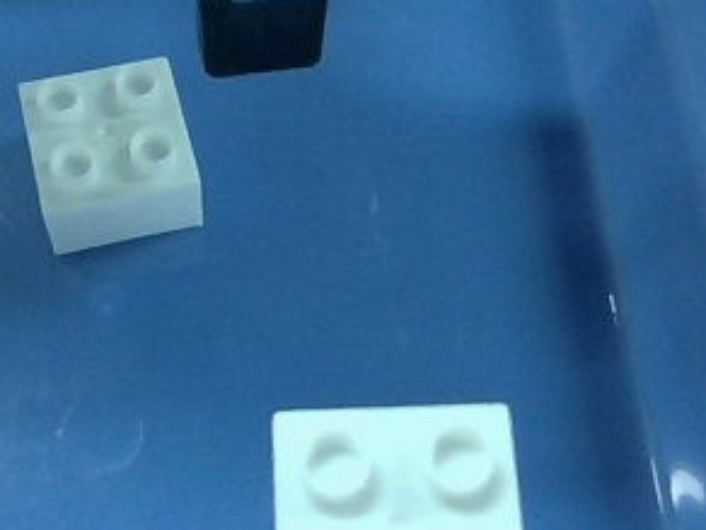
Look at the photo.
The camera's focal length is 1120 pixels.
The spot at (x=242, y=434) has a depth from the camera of 22 cm.
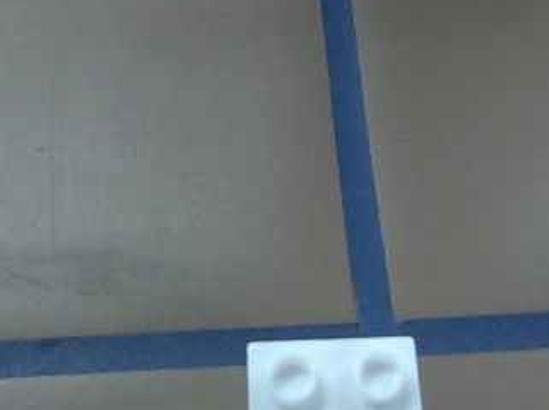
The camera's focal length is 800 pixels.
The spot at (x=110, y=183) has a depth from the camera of 23 cm.
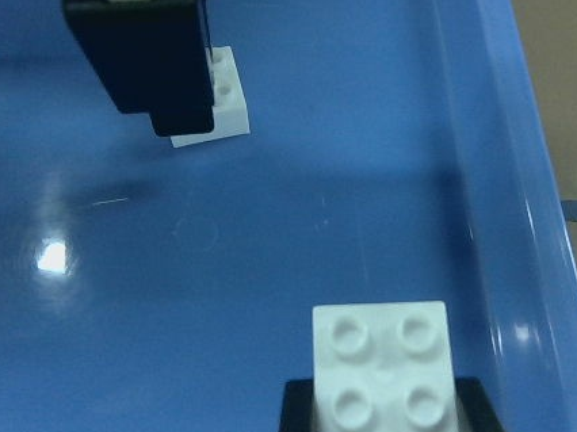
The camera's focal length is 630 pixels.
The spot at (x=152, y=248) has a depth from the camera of 24 cm.
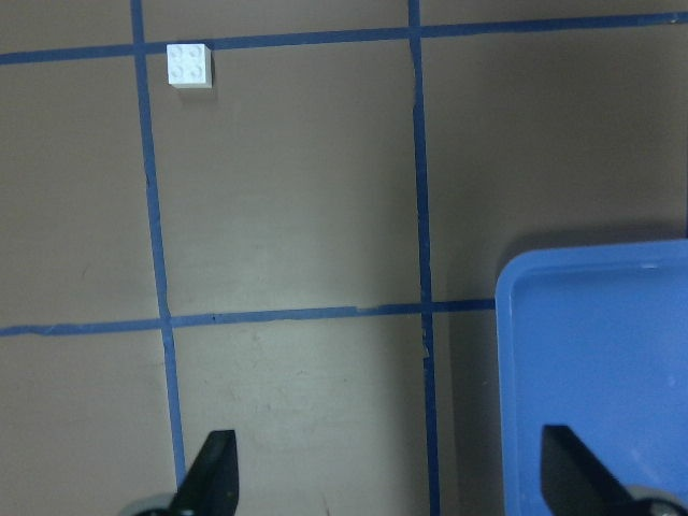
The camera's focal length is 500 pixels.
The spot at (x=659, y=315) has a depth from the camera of 45 cm.
